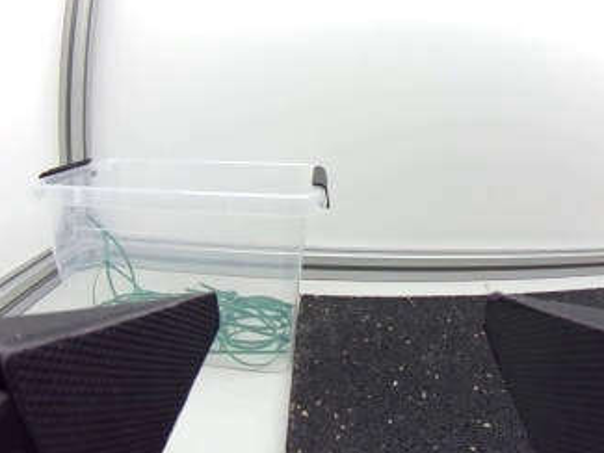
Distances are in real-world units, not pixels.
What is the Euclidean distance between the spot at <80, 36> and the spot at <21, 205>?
I get 26.6 cm.
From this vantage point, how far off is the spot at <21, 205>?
Roughly 49.2 cm from the viewpoint.
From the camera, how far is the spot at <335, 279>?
Estimated at 60.9 cm.
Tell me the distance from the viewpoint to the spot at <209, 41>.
It's about 57.1 cm away.
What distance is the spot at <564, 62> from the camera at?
About 54.4 cm from the camera.
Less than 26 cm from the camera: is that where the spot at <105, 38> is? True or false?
false
